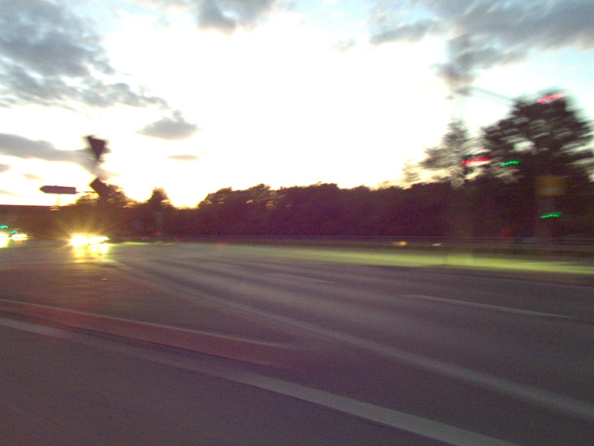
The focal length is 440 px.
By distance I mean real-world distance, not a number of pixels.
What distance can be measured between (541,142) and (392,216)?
50.9ft

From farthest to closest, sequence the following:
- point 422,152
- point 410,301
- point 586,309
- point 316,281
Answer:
1. point 422,152
2. point 316,281
3. point 410,301
4. point 586,309

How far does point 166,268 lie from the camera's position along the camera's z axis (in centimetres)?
1729

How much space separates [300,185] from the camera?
195 ft

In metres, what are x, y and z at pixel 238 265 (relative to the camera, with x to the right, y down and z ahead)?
(-2.44, 1.73, 18.13)

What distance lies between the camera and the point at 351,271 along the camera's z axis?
15.0m

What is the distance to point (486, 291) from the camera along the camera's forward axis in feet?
31.6

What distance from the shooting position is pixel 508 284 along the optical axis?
34.7ft

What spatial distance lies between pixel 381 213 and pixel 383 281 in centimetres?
3257

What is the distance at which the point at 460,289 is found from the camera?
391 inches

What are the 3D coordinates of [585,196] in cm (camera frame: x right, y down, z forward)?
(2178, -192, 3442)

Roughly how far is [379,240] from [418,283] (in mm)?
34460

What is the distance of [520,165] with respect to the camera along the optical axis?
102 ft

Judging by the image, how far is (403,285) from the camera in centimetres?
1089

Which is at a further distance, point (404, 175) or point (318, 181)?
point (318, 181)

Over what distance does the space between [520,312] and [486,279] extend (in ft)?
14.4

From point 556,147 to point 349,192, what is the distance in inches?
893

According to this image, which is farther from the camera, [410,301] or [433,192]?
[433,192]

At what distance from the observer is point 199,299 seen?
30.1ft

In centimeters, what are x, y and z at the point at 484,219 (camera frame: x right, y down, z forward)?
(1583, -31, 3820)

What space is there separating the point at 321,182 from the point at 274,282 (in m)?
47.9

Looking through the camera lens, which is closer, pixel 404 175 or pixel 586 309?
pixel 586 309

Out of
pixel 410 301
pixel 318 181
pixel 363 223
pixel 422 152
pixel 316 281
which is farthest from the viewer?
pixel 318 181
